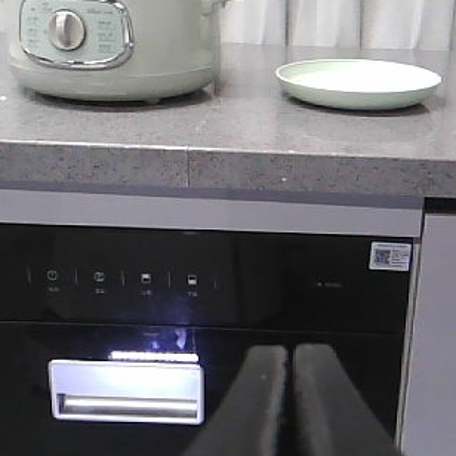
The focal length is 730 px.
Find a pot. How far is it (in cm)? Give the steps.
Location: (88, 39)
Opposite edges: (7, 32), (218, 36)
Apparent size = sqrt((218 - 7)^2 + (36 - 32)^2) = 211 px
True size ≈ 22.9 cm
Distance from the camera = focal length * true size / apparent size = 730 * 22.9 / 211 = 79.2 cm
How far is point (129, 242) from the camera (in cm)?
73.8
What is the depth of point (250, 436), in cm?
8.8
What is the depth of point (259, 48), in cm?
125.1
